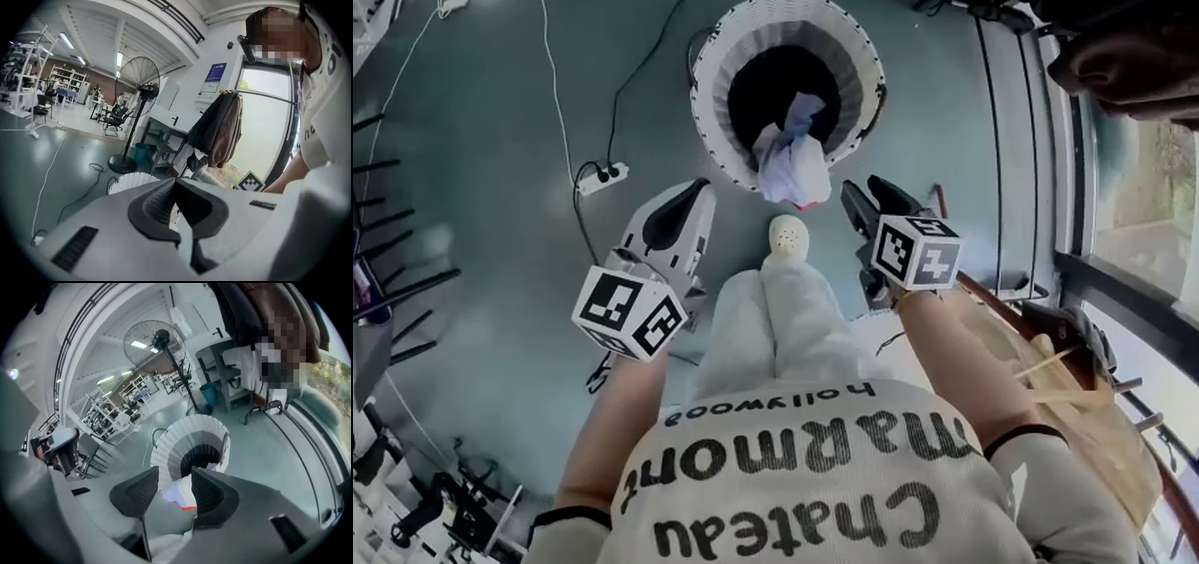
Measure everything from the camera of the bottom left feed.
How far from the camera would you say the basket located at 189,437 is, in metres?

0.595 m

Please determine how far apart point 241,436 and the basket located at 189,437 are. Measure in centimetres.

48.9 cm

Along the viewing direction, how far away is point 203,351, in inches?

25.9 in

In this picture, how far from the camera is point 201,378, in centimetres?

130.6 cm

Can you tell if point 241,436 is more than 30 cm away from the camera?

yes

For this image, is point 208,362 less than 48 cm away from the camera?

no

